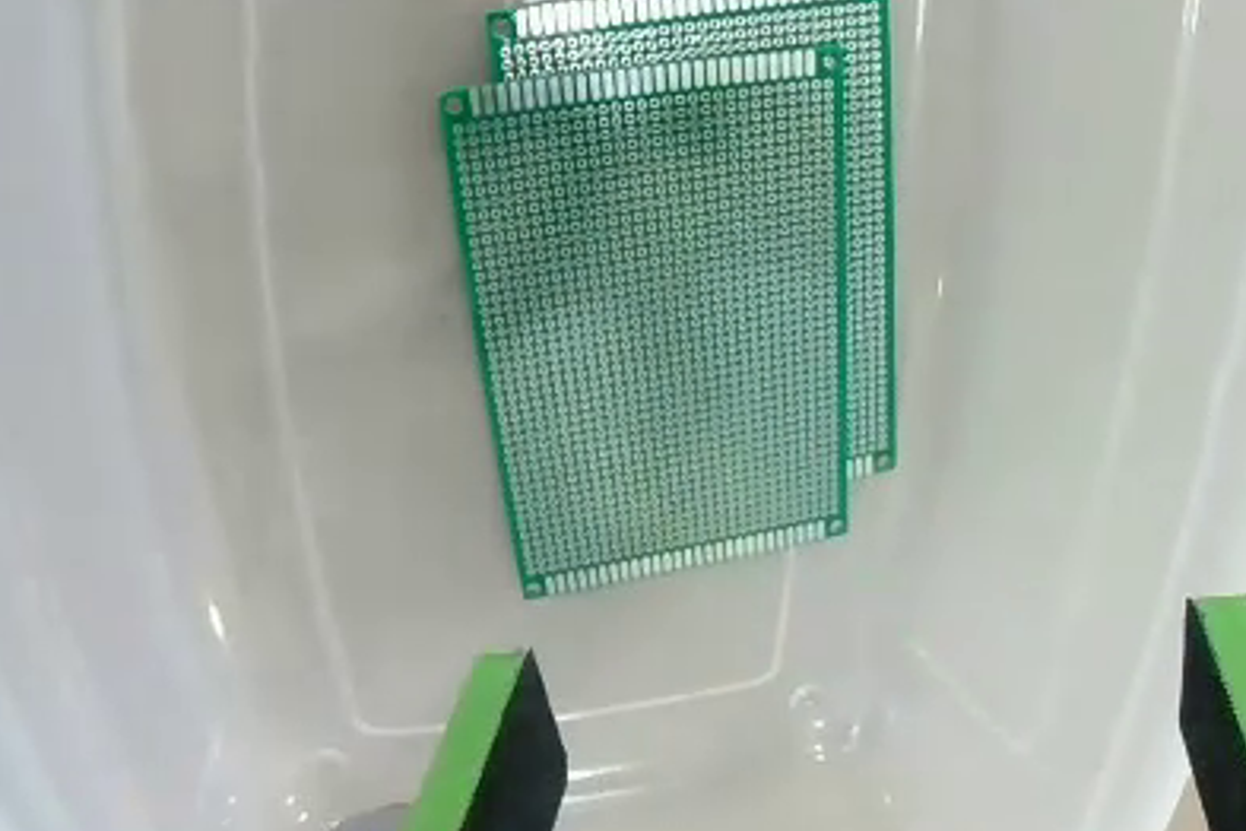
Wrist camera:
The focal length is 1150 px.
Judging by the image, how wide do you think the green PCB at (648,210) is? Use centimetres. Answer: 8.2 cm
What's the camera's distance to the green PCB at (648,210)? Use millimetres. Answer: 236 mm
